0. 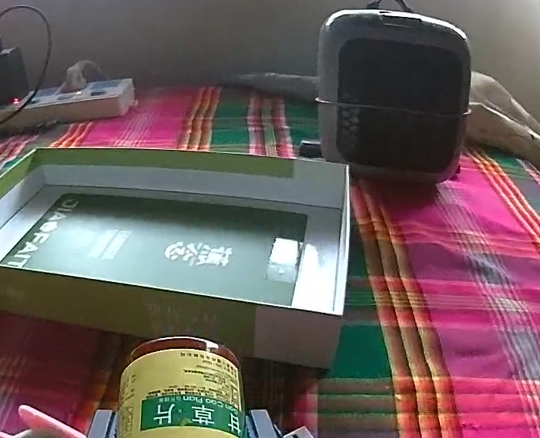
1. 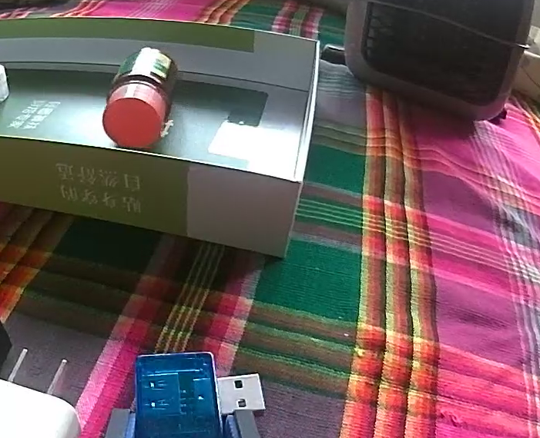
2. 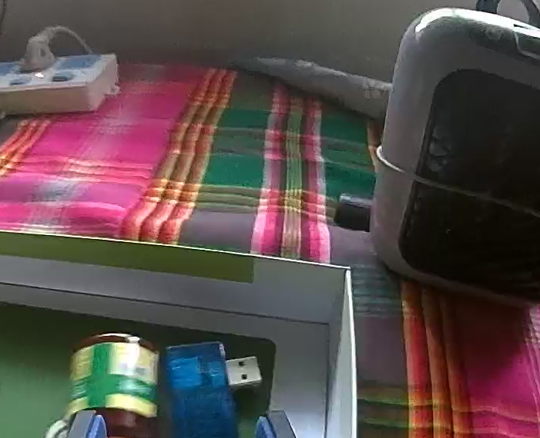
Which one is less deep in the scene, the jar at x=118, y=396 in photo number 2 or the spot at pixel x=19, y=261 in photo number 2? the jar at x=118, y=396 in photo number 2
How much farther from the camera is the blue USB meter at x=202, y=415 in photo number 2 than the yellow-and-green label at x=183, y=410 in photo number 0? 2.2 in
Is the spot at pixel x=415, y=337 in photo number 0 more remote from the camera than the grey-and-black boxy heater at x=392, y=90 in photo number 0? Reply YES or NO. NO
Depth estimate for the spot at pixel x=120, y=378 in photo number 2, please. around 5.5 in
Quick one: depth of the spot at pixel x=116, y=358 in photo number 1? around 5.2 in
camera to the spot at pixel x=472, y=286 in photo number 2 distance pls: around 8.4 in
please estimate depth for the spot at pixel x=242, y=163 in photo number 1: around 8.5 in
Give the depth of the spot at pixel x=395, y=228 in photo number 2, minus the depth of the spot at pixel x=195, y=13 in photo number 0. -15.3 in
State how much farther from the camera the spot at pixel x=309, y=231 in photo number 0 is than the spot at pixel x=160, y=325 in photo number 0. around 3.6 in
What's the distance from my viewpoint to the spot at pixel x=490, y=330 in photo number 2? around 8.4 in
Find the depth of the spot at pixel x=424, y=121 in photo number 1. around 11.3 in
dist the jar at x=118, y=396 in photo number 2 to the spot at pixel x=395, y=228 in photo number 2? around 5.6 in
